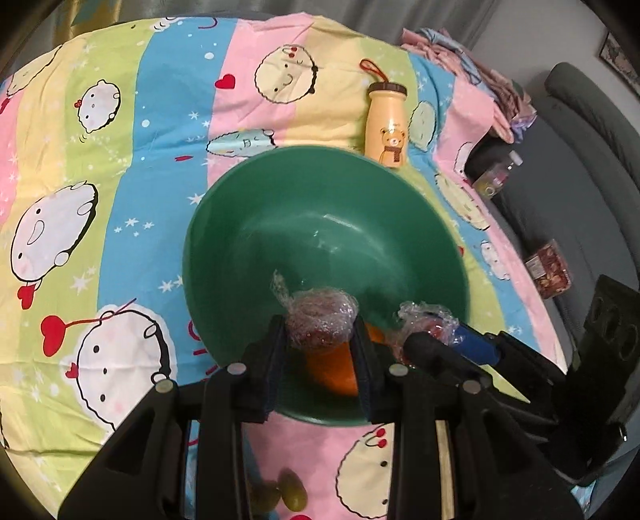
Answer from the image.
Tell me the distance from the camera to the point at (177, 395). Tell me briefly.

Around 6.2 cm.

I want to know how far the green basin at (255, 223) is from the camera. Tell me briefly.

Looks like 21.1 cm.

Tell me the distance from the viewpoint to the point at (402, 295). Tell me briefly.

23.2 cm or so.

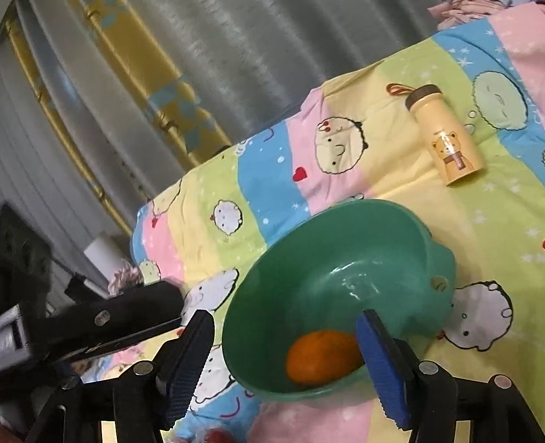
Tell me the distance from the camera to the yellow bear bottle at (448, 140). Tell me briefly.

Around 29.2 cm.

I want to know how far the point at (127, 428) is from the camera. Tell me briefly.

Looks like 4.5 cm.

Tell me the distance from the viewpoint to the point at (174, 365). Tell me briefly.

7.3 cm or so.

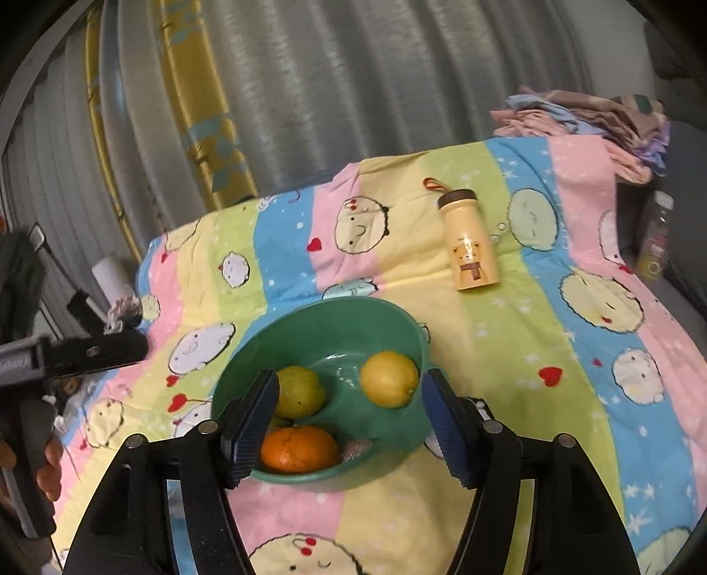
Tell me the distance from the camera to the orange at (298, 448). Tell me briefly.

Around 18.1 cm.

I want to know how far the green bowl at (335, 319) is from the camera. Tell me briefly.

Looks like 30.9 cm.

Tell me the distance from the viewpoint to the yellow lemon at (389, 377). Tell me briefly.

23.1 cm or so.

